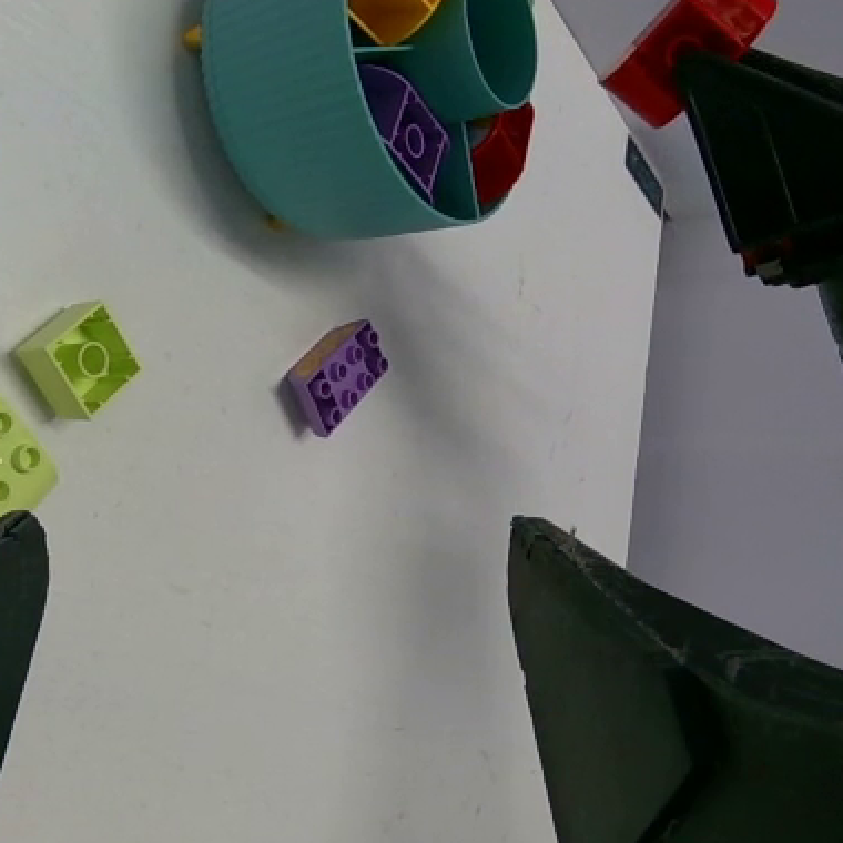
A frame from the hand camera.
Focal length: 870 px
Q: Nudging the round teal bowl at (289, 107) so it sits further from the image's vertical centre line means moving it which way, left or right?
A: left
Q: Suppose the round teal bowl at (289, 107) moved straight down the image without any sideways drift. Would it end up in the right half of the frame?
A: no
